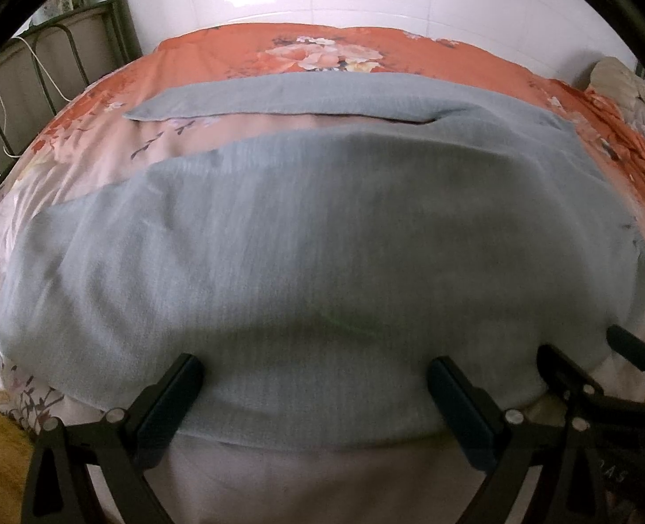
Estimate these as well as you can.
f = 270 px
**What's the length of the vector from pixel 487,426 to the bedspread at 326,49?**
roughly 56.2 centimeters

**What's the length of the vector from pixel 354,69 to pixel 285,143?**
roughly 29.5 centimeters

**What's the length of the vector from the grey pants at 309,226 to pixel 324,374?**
roughly 6.8 centimeters

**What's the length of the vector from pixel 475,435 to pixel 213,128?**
roughly 27.7 centimeters

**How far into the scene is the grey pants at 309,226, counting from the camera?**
roughly 12.9 centimeters

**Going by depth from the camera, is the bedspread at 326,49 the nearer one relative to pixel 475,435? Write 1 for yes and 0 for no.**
0

